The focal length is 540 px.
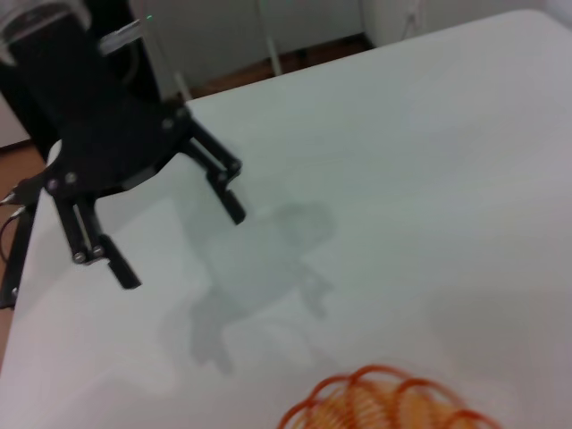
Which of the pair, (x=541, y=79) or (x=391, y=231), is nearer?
(x=391, y=231)

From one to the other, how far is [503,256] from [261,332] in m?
0.19

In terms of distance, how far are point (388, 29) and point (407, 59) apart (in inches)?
29.65

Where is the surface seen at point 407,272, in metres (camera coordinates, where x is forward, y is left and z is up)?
(0.408, -0.087, -0.042)

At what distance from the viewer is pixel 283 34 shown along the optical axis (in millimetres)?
1676

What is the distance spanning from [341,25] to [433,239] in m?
1.39

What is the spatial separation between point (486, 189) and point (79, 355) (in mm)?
349

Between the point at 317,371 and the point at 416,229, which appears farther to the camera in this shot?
the point at 416,229

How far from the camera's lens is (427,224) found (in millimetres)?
439

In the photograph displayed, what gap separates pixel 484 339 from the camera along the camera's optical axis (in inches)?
14.11

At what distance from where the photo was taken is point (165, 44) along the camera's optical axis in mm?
1640

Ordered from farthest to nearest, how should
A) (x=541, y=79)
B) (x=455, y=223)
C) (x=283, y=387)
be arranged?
(x=541, y=79)
(x=455, y=223)
(x=283, y=387)

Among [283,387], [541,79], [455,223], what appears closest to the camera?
[283,387]

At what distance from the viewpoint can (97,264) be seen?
0.47m

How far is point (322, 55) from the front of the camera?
5.661ft

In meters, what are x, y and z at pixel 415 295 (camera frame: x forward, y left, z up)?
(0.392, -0.089, -0.057)

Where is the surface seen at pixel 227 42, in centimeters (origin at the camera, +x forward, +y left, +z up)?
(166.7, 19.8, 53.2)

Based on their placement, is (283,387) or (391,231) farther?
(391,231)

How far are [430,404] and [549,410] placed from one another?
0.08 meters

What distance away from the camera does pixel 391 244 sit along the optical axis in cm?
43.1

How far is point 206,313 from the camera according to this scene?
412 millimetres

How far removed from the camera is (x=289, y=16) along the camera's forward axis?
5.375 ft

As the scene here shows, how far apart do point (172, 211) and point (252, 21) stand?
49.84 inches
